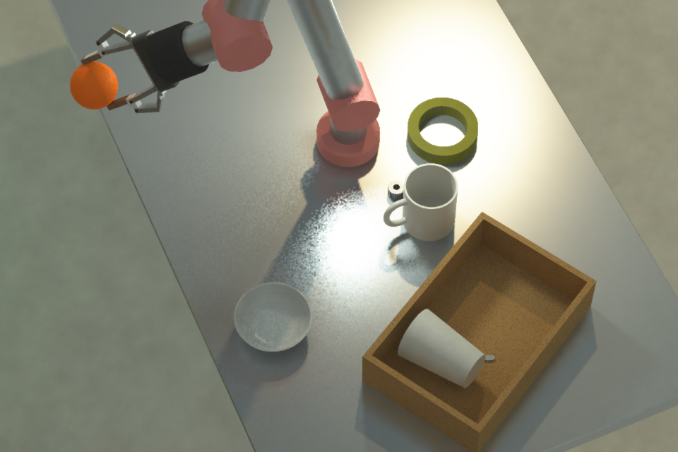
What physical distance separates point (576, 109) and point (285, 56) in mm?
959

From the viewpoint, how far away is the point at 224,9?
8.318 ft

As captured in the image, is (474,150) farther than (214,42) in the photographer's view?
Yes

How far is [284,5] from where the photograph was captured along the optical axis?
3.142 metres

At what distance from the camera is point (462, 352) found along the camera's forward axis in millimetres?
2723

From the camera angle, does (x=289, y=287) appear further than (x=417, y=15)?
No

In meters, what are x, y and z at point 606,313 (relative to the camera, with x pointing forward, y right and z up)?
(2.839, 0.394, -0.130)

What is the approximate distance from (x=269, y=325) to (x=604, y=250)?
0.519 m

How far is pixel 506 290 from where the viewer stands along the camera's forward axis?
285.6 centimetres

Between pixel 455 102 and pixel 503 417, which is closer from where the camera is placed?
pixel 503 417

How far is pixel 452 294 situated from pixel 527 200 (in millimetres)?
206

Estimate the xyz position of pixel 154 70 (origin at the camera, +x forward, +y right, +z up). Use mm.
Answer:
(2596, -249, 210)

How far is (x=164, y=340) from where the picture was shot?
11.778 feet

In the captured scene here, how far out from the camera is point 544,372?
278.8 centimetres

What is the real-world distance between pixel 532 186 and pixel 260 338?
489 mm

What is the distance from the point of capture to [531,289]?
285.7cm

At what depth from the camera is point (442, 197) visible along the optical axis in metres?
2.932
